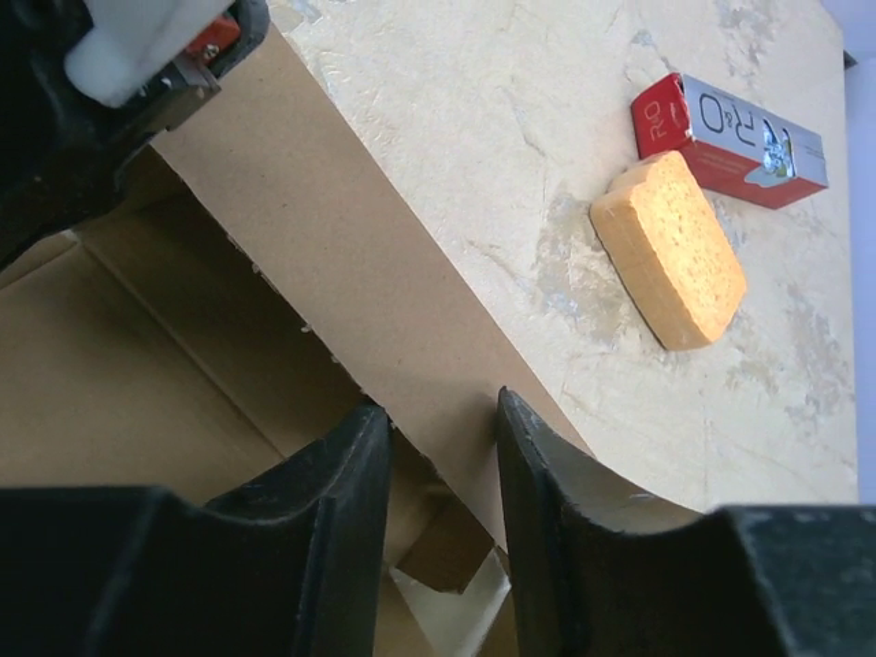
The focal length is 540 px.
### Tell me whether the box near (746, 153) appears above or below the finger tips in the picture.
The box near (746, 153) appears above the finger tips in the picture.

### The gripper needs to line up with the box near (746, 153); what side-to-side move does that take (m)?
Roughly 0.202 m right for the box near (746, 153).

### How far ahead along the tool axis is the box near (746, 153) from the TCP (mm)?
Estimated 243 mm.

